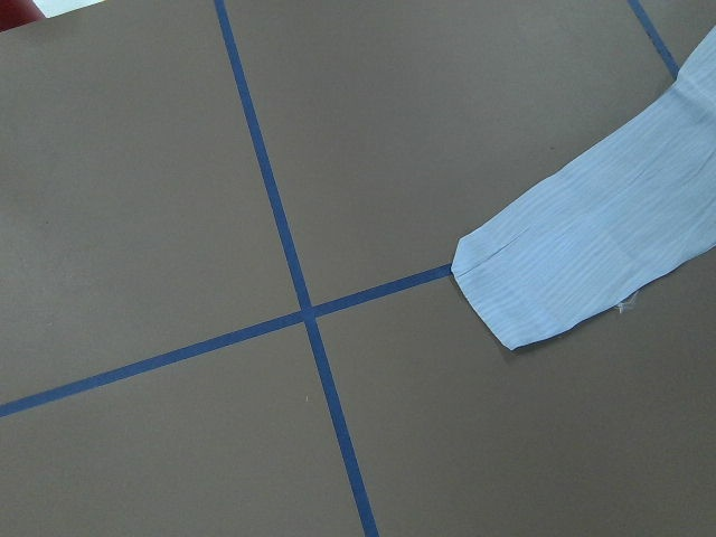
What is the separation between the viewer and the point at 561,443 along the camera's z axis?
406 mm

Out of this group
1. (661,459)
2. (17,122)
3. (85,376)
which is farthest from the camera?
(17,122)

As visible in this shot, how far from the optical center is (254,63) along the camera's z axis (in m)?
0.52

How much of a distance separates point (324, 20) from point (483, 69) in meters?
0.17

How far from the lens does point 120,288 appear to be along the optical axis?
1.517ft

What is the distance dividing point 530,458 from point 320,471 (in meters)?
0.16

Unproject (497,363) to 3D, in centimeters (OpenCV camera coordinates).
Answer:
(11.4, 7.5, 42.6)

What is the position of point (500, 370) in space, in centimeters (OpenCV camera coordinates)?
(11.6, 8.1, 42.4)

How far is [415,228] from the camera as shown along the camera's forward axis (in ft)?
1.52

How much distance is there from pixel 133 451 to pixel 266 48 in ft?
1.30

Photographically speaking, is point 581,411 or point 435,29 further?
point 435,29

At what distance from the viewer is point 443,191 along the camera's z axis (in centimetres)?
47.3

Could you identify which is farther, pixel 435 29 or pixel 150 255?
pixel 435 29

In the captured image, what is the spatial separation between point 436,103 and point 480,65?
0.06 m

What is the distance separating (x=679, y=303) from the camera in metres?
0.43

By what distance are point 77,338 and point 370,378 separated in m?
0.26

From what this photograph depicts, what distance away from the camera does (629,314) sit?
1.416 feet

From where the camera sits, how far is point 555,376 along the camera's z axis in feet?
1.38

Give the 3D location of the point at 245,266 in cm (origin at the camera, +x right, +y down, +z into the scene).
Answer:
(-10.0, -0.4, 46.2)

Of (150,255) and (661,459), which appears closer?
(661,459)

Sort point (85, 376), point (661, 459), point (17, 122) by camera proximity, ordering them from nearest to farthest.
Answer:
point (661, 459), point (85, 376), point (17, 122)

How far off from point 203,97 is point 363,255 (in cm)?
23.0

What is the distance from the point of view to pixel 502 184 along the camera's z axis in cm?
47.2
